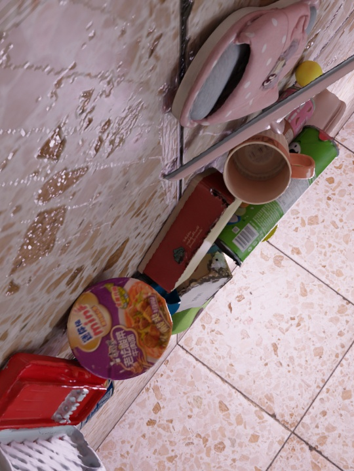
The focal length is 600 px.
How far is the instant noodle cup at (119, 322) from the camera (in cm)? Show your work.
Opposite edges: (66, 328), (172, 328)
Actual size across the view ≈ 12.1 cm
Size in pixels = 172 − 66 = 106 px
Depth = focal length × actual size / size in pixels = 600 × 12.1 / 106 = 68.5 cm
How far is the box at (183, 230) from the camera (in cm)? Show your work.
Opposite edges: (222, 175), (151, 280)
Actual size across the view ≈ 17.3 cm
Size in pixels = √((222 − 151)² + (280 − 175)²) = 127 px
Depth = focal length × actual size / size in pixels = 600 × 17.3 / 127 = 81.7 cm
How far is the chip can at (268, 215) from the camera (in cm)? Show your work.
Opposite edges: (325, 135), (225, 252)
Actual size across the view ≈ 23.2 cm
Size in pixels = √((325 − 225)² + (252 − 135)²) = 154 px
Depth = focal length × actual size / size in pixels = 600 × 23.2 / 154 = 90.4 cm
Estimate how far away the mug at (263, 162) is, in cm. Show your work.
Opposite edges: (237, 198), (308, 155)
Actual size across the view ≈ 10.9 cm
Size in pixels = √((308 − 237)² + (198 − 155)²) = 83 px
Depth = focal length × actual size / size in pixels = 600 × 10.9 / 83 = 78.8 cm
